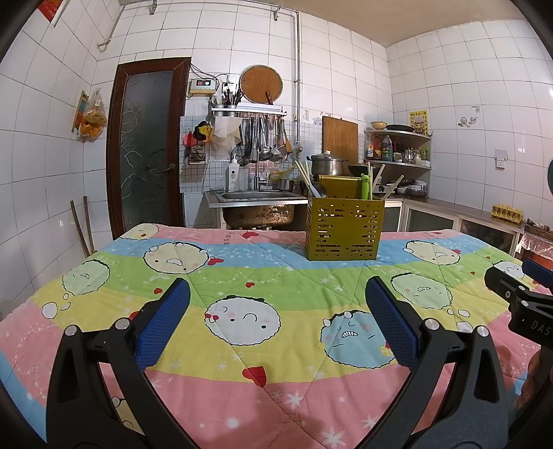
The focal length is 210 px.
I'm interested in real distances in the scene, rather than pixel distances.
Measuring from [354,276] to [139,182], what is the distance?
164.2 centimetres

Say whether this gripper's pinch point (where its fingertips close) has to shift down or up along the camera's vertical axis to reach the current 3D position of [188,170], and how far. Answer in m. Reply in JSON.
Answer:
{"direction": "up", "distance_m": 0.414}

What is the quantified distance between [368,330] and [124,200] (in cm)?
177.6

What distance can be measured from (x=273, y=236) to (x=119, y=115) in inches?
64.24

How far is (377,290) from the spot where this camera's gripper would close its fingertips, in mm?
62

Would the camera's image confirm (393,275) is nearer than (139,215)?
Yes

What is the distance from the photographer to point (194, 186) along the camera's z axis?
1544 millimetres

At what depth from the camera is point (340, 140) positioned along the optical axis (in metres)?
1.888

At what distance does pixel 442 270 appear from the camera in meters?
0.332

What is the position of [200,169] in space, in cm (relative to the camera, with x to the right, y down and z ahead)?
(-58.3, -38.4, 153.1)

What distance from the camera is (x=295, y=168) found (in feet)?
5.796

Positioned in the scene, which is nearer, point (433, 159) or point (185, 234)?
point (185, 234)

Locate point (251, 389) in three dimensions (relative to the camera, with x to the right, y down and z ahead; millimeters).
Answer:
(-22, 149, 143)

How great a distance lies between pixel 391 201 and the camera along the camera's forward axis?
1545 millimetres

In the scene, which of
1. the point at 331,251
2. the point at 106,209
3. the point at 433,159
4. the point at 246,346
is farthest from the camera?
the point at 433,159

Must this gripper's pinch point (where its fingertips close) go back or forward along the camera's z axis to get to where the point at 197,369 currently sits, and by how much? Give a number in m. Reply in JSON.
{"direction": "forward", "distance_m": 0.027}

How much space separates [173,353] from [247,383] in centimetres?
8.3

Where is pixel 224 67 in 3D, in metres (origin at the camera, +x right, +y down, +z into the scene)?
(-0.428, -1.248, 1.380)

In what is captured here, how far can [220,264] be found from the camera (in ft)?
1.245

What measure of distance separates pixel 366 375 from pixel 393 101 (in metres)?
2.845

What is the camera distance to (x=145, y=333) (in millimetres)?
61

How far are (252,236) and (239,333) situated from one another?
0.328m

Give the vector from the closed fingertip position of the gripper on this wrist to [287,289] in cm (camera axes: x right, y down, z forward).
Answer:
(1.7, 7.1, 18.2)

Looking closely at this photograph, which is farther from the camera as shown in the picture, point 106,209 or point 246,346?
point 106,209

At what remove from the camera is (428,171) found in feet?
5.904

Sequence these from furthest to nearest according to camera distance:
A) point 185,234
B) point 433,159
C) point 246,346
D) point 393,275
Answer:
point 433,159 → point 185,234 → point 393,275 → point 246,346

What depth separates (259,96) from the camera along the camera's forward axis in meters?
1.533
